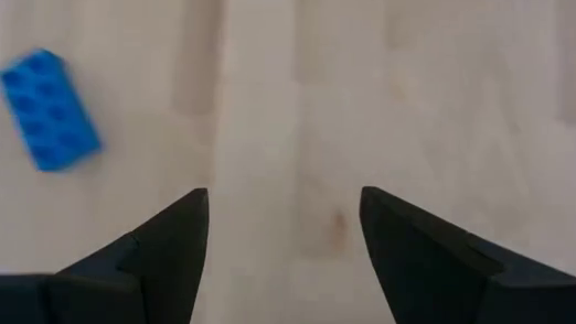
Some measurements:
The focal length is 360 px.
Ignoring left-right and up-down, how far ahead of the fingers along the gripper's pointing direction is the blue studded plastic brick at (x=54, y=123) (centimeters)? about 9 cm
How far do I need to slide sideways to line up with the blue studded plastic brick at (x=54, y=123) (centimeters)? left 12 cm
